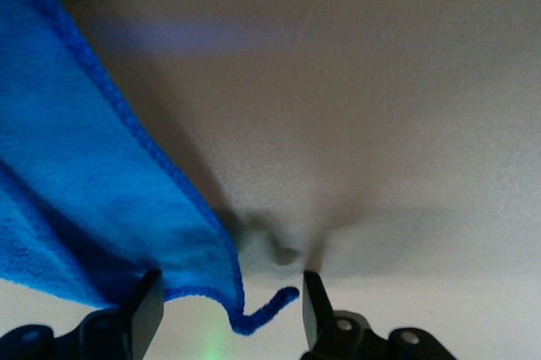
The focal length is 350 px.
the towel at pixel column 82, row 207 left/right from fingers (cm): 5 to the left
